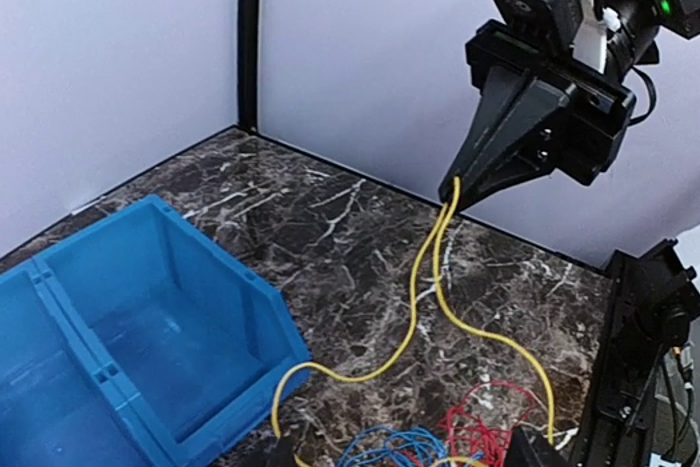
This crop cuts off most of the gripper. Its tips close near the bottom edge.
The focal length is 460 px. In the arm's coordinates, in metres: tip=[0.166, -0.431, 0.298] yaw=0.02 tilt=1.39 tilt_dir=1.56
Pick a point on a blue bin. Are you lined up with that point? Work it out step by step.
Blue bin: at (134, 348)
Going straight down, the gripper lands: below the picture
Gap right in the picture ≈ -0.234 m
Gap up in the picture ≈ 0.211 m
Picture right, in the arm's axes = (cos(yaw), sin(yaw)) = (cos(0.02), sin(0.02)) = (1.000, 0.020)
Picture up, in the arm's axes = (-sin(yaw), cos(yaw)) = (-0.020, 1.000)
Move = gap right × picture right + gap up × picture up = -0.234 × (1.000, 0.020) + 0.211 × (-0.020, 1.000) = (-0.238, 0.206) m
Target = tip + move = (0.166, -0.431) + (-0.238, 0.206) = (-0.072, -0.225) m
Length of the move = √((-0.238)² + 0.206²) = 0.315 m
Lined up (within 0.02 m)? 0.315 ≥ 0.02, so no
